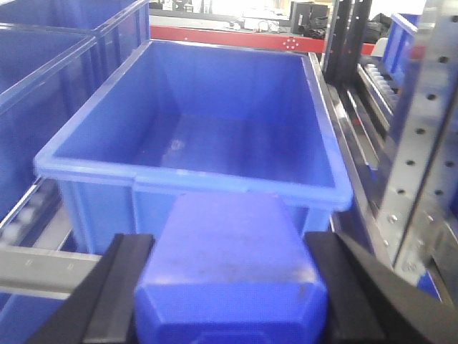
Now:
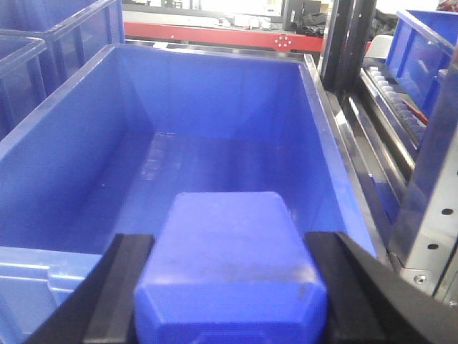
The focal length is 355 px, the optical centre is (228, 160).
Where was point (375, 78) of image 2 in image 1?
[371, 73]
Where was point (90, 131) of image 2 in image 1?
[134, 108]
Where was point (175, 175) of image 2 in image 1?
[199, 147]
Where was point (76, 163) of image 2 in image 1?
[125, 131]
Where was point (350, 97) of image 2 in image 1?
[348, 90]
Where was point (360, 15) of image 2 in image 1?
[357, 17]
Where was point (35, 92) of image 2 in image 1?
[86, 79]
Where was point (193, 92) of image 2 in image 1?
[213, 81]
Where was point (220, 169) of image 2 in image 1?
[235, 143]
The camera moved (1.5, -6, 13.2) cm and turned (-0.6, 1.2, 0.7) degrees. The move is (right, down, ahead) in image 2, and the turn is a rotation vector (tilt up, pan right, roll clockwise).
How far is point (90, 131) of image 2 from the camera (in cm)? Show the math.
Same point in image 1: (134, 108)
Lens distortion: small
With the camera's turn undone = (134, 108) rotated by (0.6, -1.2, -0.7) degrees = (125, 105)
Shift in x = 125 - 90 = 35 px
Pixels from centre = 125 - 228 = -103 px
Depth = (focal length × move right - pixels from centre × move ahead) / shift = (355 × 1.5 - (-103) × 13.2) / 35 = (532.5 - (-1359.6)) / 35 = 1892.1 / 35 = 54.1 cm
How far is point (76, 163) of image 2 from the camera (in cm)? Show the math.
Same point in image 1: (125, 131)
Lens distortion: small
With the camera's turn undone = (125, 131) rotated by (0.6, -1.2, -0.7) degrees = (116, 128)
Shift in x = 116 - 76 = 40 px
Pixels from centre = 116 - 228 = -112 px
Depth = (focal length × move right - pixels from centre × move ahead) / shift = (355 × 1.5 - (-112) × 13.2) / 40 = (532.5 - (-1478.4)) / 40 = 2010.9 / 40 = 50.3 cm
